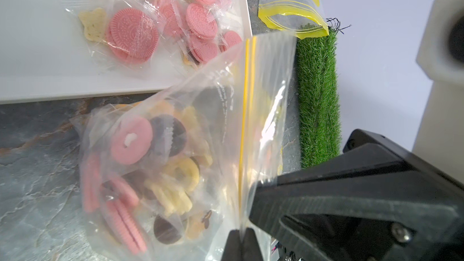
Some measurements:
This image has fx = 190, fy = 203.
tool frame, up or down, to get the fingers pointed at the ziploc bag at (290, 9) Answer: Up
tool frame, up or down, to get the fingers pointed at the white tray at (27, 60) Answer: Up
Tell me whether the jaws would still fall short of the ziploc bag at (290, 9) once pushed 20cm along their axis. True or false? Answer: True
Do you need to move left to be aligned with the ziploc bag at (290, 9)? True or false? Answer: False
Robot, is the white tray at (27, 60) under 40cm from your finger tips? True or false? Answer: True
